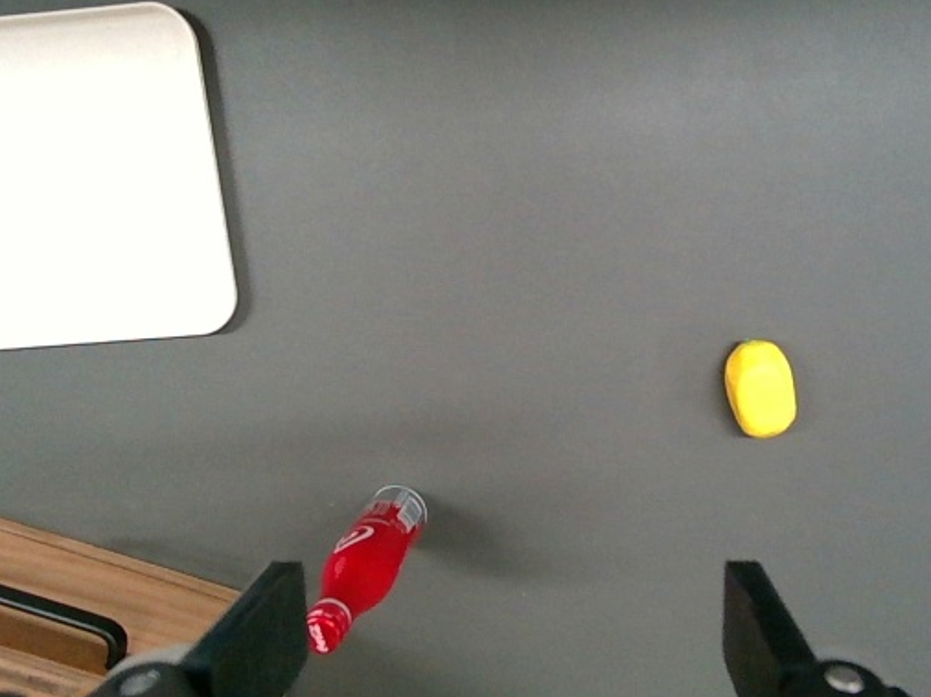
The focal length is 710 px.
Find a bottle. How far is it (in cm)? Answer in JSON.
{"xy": [361, 571], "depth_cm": 51.5}
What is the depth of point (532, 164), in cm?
57.5
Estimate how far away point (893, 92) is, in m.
0.556
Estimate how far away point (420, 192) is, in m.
0.582
